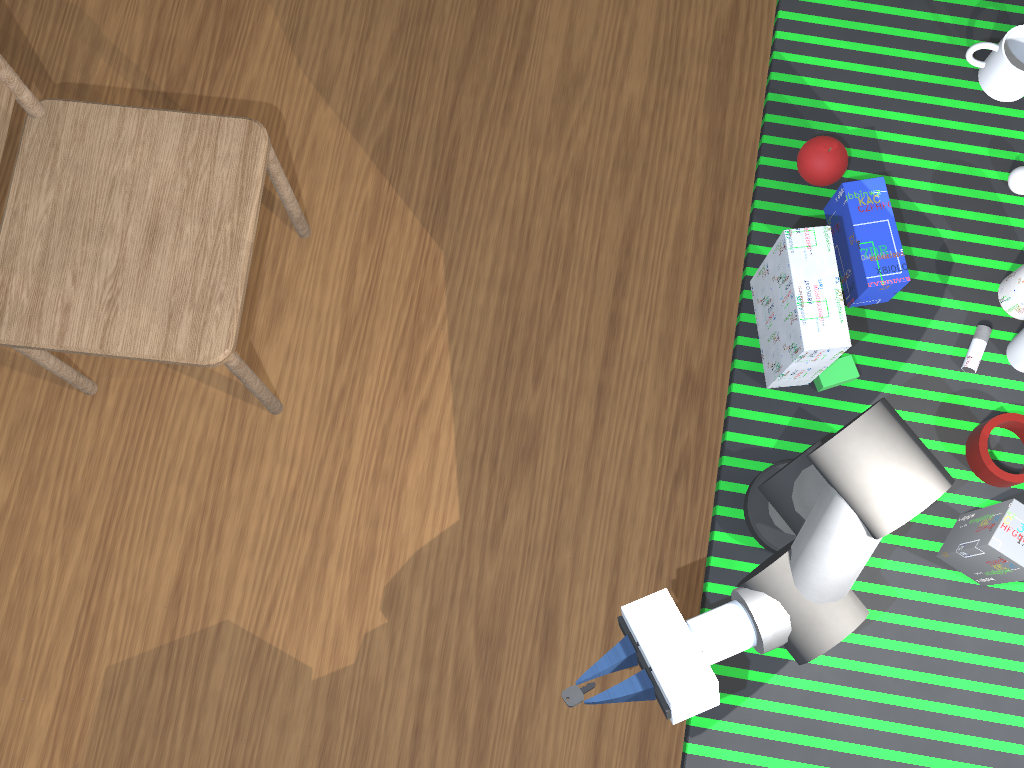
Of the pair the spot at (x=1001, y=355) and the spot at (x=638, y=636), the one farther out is the spot at (x=1001, y=355).
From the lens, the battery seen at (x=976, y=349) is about 1.62 metres away.
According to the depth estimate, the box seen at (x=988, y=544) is 1.40 metres from the camera.
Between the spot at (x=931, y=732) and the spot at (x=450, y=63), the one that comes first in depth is the spot at (x=931, y=732).
